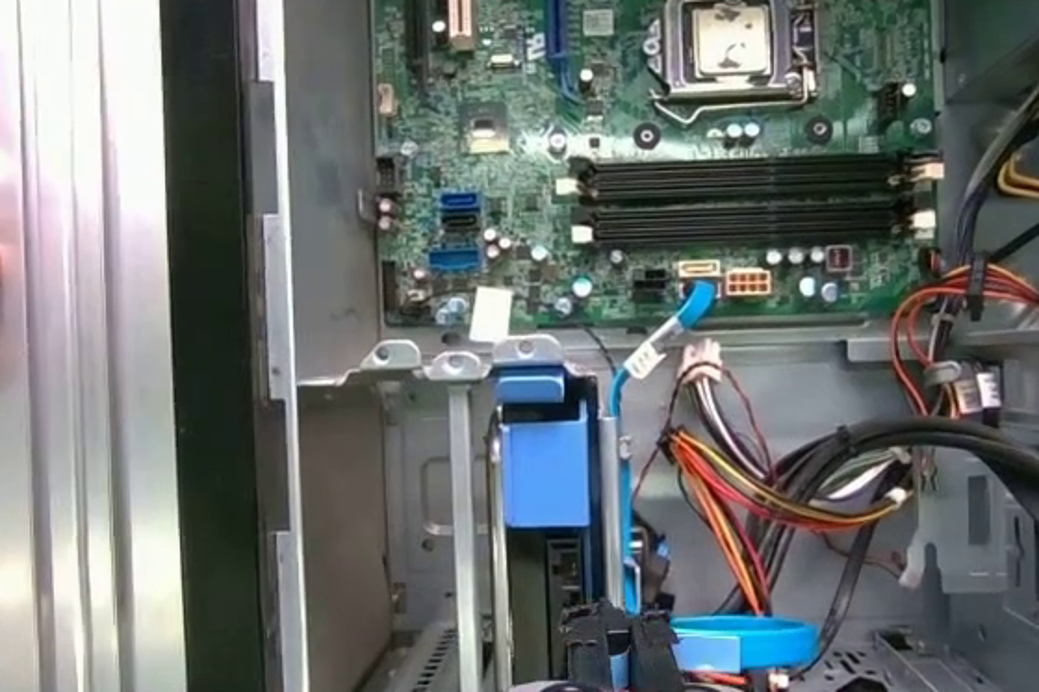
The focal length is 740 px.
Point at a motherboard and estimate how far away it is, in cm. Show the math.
Position in the image: (637, 106)
Endpoints: (375, 121), (934, 121)
Apparent size = 934 − 375 = 559 px
Physical size ≈ 24.7 cm
Depth = focal length × physical size / apparent size = 740 × 24.7 / 559 = 32.7 cm
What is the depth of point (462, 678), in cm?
19.1
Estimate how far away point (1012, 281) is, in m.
0.285
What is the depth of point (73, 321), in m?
0.356
